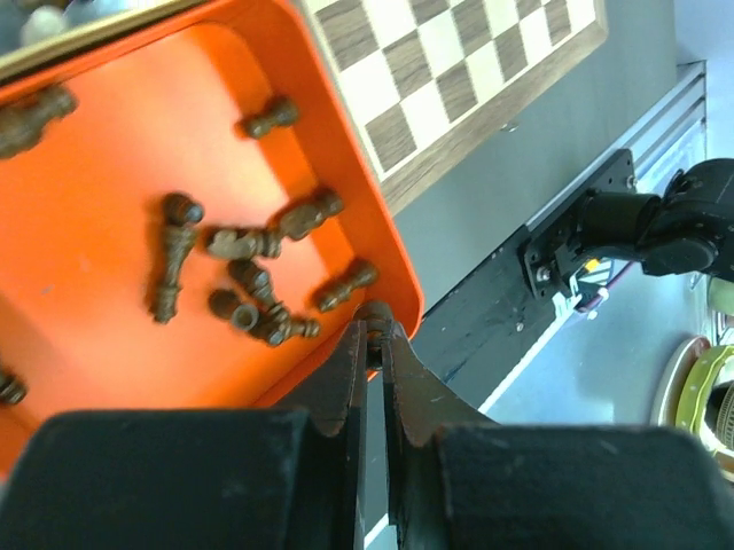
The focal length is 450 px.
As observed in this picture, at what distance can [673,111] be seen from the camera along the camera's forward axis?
53.6 cm

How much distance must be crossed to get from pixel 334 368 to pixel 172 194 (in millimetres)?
154

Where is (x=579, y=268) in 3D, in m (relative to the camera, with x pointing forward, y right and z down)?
(0.447, 0.207, -0.007)

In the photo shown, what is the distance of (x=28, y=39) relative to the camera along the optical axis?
6.23 inches

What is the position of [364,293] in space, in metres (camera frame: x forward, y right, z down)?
(0.297, -0.006, 0.012)

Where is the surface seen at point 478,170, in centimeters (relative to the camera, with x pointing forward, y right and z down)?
(34.6, 8.2, -8.2)

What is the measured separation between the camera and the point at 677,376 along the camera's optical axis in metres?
0.66

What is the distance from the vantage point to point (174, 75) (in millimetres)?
205

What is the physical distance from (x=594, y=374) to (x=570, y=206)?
0.23m

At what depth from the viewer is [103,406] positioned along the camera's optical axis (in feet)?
0.70

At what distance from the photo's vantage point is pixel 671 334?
0.67 meters

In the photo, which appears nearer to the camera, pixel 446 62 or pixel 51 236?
pixel 51 236

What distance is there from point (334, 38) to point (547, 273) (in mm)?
284

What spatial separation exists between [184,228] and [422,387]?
0.16 m

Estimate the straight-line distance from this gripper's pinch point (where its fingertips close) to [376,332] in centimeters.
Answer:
1.8

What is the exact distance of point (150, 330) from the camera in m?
0.22

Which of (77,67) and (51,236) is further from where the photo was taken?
(51,236)

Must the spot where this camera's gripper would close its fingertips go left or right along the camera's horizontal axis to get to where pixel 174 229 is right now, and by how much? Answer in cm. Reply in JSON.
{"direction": "left", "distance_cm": 9.1}

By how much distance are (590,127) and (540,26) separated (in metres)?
0.15

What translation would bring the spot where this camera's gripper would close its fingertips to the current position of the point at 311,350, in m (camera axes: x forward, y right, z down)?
(0.131, -0.039, 0.027)

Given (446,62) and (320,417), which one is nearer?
(320,417)

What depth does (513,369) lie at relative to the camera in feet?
1.38

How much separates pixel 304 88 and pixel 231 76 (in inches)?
1.60

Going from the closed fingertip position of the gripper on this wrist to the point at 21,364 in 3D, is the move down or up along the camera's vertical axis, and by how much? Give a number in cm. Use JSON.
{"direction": "down", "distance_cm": 1.9}

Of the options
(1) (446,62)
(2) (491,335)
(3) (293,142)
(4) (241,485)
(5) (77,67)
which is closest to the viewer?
(4) (241,485)

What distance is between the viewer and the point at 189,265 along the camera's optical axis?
0.745 ft

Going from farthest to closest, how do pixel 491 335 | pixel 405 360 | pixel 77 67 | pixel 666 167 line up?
pixel 666 167
pixel 491 335
pixel 77 67
pixel 405 360
